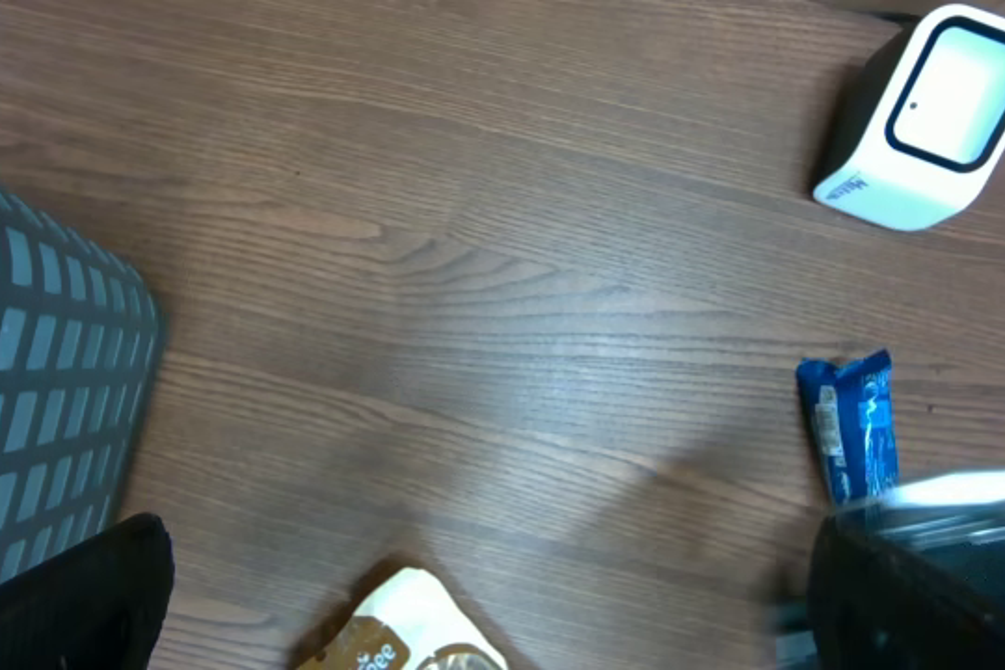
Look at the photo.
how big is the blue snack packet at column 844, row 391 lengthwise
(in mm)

93 millimetres

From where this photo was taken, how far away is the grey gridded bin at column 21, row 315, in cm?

24.2 centimetres

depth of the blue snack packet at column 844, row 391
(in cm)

41.9 centimetres

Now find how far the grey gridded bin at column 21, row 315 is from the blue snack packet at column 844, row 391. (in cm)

47.6 centimetres

